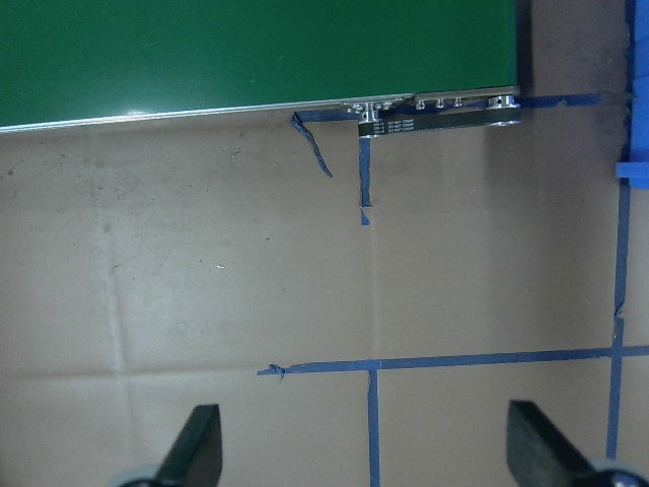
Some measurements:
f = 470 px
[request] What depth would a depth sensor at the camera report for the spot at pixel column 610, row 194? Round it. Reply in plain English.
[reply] Close to 44 centimeters.
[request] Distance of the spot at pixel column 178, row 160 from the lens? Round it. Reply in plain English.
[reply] I'd estimate 44 centimeters.
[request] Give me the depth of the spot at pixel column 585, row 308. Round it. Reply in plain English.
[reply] Approximately 45 centimeters.
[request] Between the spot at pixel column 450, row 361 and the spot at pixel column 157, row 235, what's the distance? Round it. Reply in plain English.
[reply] approx 31 centimeters
